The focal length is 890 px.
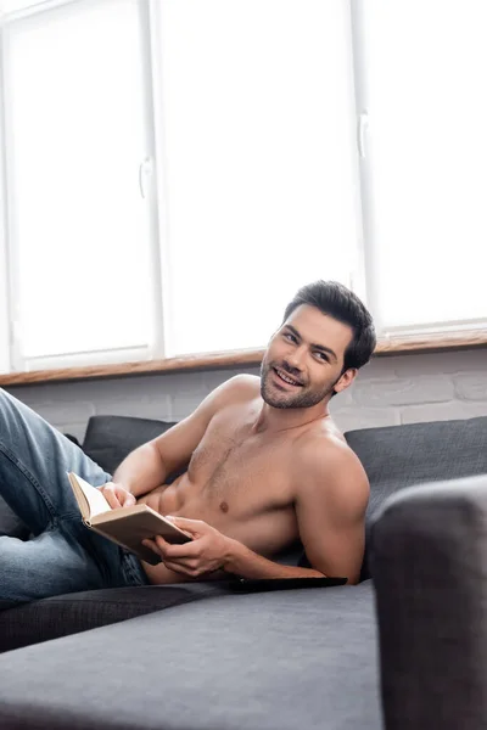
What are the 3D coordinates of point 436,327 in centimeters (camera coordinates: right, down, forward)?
(54, -10, 247)

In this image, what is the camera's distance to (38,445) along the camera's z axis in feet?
6.56

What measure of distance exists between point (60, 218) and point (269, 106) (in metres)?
0.90

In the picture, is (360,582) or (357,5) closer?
(360,582)

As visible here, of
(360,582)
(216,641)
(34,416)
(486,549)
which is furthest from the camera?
(34,416)

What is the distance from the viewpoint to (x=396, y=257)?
2551 mm

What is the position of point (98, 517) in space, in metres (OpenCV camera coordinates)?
(-0.24, 0.25, 1.46)

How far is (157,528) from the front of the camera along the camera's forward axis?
1.53 m

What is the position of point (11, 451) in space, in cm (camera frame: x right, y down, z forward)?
(-51, 19, 194)

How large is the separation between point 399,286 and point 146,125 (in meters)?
1.07

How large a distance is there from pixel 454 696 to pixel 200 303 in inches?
92.1

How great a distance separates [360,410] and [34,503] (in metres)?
0.97

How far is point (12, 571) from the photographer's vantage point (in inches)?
65.9

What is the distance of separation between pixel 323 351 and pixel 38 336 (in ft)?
5.38

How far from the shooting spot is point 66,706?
0.86 m

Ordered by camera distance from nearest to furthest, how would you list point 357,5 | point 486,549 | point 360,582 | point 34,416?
point 486,549 < point 360,582 < point 34,416 < point 357,5

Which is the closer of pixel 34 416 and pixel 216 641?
pixel 216 641

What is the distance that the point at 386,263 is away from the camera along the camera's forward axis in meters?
2.56

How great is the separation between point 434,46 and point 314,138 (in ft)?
1.42

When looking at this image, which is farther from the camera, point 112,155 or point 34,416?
point 112,155

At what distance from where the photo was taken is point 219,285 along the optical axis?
9.39 feet

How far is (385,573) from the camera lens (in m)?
0.65

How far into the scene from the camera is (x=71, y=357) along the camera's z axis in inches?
123
